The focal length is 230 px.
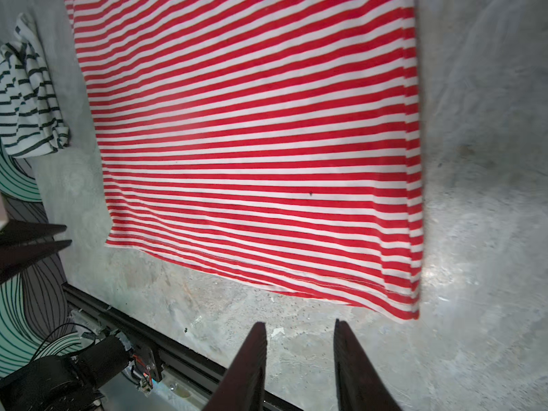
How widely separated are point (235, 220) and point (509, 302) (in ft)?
0.671

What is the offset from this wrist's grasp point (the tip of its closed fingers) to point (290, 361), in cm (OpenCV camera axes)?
(0.9, 9.8, 13.8)

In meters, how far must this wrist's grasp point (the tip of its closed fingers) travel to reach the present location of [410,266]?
0.101

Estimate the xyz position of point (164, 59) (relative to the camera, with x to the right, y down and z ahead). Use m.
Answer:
(-0.102, -0.127, 0.225)

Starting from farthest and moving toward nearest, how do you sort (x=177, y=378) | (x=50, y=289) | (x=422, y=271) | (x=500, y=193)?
1. (x=50, y=289)
2. (x=177, y=378)
3. (x=422, y=271)
4. (x=500, y=193)

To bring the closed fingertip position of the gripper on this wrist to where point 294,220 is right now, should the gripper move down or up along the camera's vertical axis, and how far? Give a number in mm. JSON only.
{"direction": "up", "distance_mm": 38}

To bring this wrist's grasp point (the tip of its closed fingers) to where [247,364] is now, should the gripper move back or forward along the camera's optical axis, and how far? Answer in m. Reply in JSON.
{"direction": "back", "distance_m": 0.023}

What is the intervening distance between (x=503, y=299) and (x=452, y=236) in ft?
0.144

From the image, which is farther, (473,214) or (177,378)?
(177,378)

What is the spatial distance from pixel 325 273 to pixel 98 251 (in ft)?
1.400

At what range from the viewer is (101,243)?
41.3cm

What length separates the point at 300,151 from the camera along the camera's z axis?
174 millimetres

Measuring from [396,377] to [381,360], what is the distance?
15 millimetres

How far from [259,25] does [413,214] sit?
0.164 m

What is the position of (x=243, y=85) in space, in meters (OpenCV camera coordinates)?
(-0.024, -0.089, 0.187)

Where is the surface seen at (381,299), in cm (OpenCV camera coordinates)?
(8.1, 6.5, 16.6)

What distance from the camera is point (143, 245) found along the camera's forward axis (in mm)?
333

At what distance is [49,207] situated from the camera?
51.1 cm

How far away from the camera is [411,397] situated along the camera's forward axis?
6.77 inches

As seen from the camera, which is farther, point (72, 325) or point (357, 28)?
point (72, 325)

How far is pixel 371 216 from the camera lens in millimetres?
157

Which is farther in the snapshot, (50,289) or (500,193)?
(50,289)

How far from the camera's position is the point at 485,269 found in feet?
0.421

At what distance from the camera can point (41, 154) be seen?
416 mm

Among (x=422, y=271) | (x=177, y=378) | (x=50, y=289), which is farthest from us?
(x=50, y=289)

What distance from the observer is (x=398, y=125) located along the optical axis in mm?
136

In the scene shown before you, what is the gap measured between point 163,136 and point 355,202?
20.6cm
